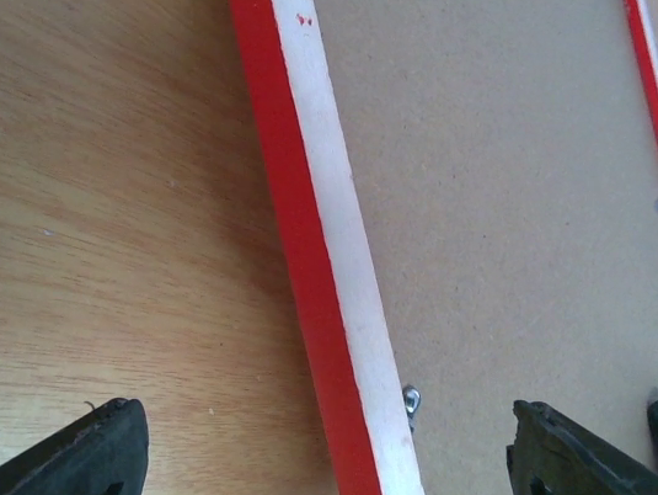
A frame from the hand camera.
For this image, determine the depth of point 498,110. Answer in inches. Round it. 9 inches
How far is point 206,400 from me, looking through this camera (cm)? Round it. 18 centimetres
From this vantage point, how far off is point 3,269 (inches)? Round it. 5 inches
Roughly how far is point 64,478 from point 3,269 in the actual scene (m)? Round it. 0.09 metres
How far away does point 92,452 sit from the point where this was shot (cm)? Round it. 7 centimetres
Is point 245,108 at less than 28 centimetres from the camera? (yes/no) yes
